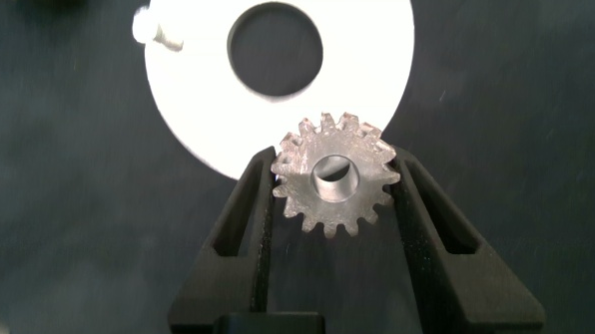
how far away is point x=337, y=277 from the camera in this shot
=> Its depth is about 7.5 inches.
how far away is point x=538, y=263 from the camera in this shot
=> Its depth is about 7.0 inches.
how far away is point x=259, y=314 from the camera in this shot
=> Its depth is about 2.4 inches.
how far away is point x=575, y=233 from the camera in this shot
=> Its depth is about 6.8 inches.
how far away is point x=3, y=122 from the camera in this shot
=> Its depth is about 7.6 inches.
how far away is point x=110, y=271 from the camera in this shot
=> Its depth is about 8.0 inches.
